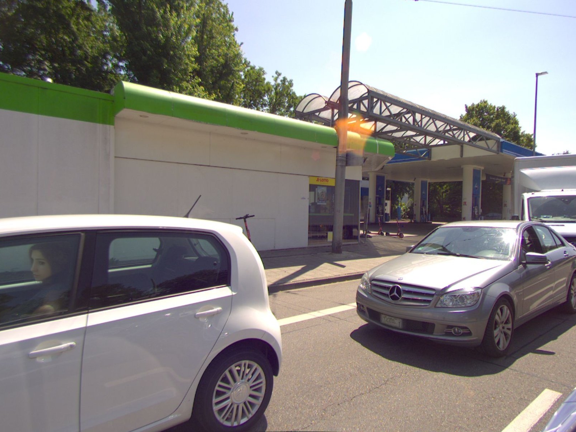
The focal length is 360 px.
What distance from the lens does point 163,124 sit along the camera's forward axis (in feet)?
30.1

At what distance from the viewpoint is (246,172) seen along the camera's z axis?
35.3 feet

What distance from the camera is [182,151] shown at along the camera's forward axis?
9.50m

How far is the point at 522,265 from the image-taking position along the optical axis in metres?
4.29

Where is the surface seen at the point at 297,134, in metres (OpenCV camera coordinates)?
(0.27, -2.28, 10.35)

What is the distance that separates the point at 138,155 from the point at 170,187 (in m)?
1.06

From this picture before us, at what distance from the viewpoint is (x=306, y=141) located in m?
10.9

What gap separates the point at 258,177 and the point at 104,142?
4330 mm

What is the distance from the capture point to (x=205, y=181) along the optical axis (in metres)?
9.95

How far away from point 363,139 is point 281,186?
3293 millimetres

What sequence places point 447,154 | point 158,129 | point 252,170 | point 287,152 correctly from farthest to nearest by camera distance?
point 447,154
point 287,152
point 252,170
point 158,129

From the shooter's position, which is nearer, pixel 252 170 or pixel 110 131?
pixel 110 131

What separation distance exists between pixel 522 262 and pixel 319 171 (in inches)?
342

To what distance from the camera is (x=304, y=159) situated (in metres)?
12.0

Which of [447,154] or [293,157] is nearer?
[293,157]

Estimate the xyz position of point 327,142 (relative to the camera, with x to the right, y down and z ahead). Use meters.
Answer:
(1.22, -2.23, 11.11)

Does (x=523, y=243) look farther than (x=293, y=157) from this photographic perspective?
No

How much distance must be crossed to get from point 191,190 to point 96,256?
24.0ft

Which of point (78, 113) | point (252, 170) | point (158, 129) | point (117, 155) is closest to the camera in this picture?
point (78, 113)

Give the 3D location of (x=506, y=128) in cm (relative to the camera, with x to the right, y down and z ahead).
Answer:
(2960, -1139, 4739)

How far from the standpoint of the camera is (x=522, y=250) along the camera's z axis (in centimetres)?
484

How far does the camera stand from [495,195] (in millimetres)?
47254

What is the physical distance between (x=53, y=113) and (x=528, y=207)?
37.5 feet
